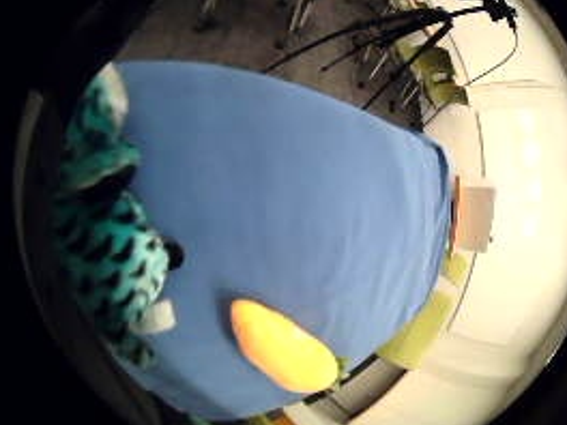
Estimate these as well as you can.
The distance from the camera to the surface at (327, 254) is 5.7 in.
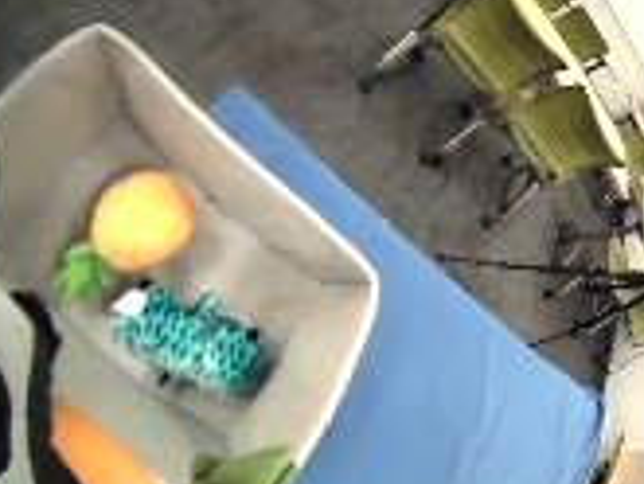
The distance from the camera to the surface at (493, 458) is 13.4 in.
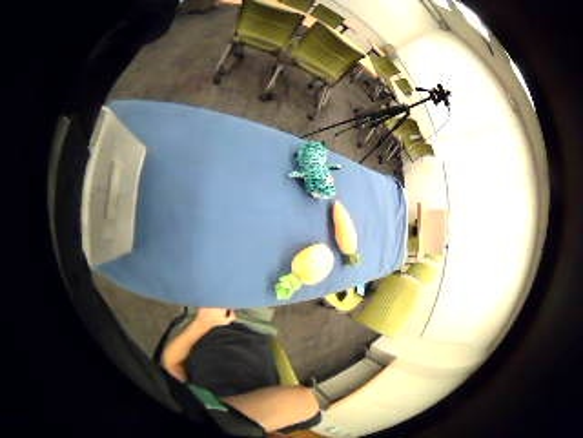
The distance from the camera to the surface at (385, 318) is 28.4 in.
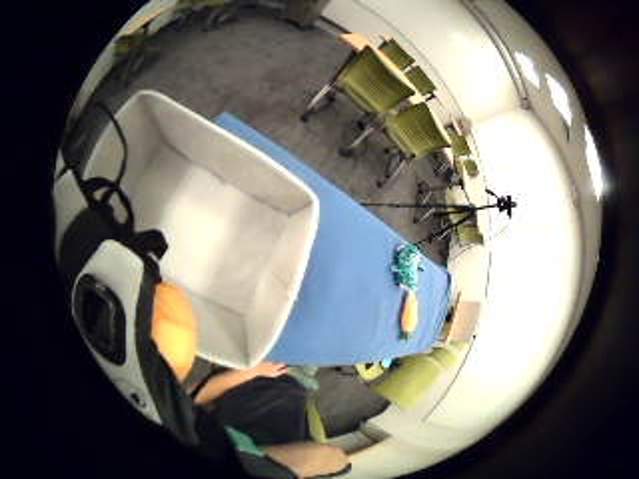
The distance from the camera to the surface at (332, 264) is 13.2 in.
